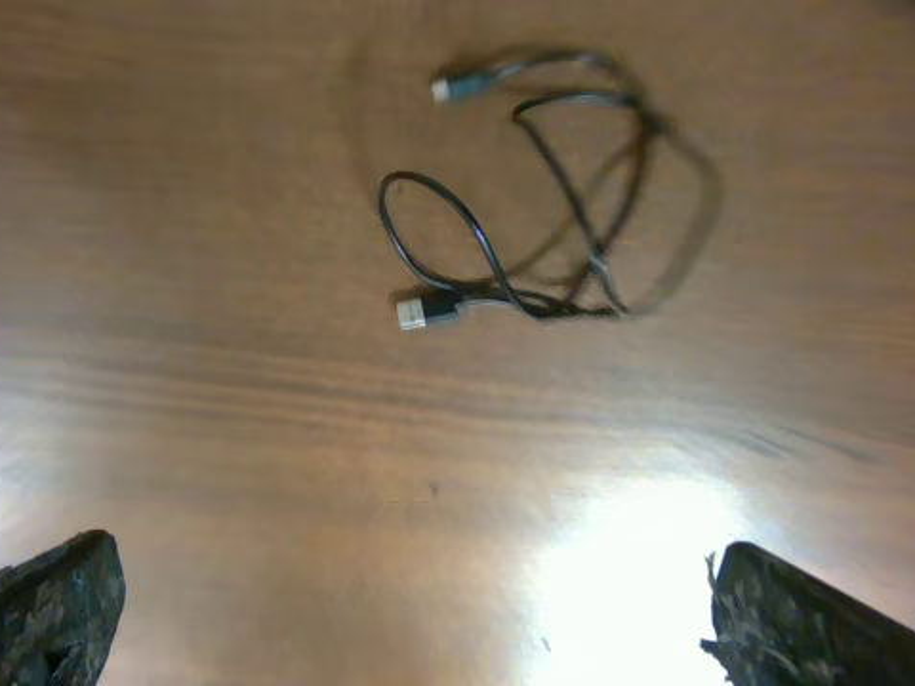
<question>Distance from the jaw tips to the plug near (x=426, y=311) along the approach axis?</question>
<answer>~20.7 centimeters</answer>
